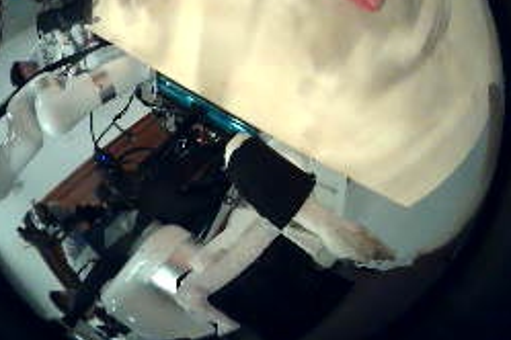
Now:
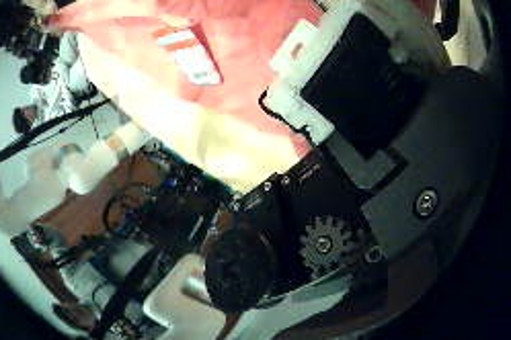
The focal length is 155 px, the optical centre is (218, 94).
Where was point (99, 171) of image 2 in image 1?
[76, 105]
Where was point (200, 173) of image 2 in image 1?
[205, 116]
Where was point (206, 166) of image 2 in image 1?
[206, 90]
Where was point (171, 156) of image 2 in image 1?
[172, 101]
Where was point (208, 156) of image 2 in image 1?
[207, 68]
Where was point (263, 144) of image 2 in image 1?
[286, 8]
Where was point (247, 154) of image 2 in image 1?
[263, 40]
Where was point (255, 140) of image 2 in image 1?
[272, 3]
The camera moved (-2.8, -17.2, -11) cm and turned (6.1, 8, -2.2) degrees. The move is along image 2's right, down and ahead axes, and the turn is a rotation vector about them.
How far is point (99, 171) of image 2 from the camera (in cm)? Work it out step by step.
Match in image 1: (76, 105)
Lens distortion: too large to triangulate
Depth ~ 32.6 cm
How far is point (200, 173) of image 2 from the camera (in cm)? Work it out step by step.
Match in image 1: (205, 116)
Lens distortion: too large to triangulate
Depth ~ 49.6 cm
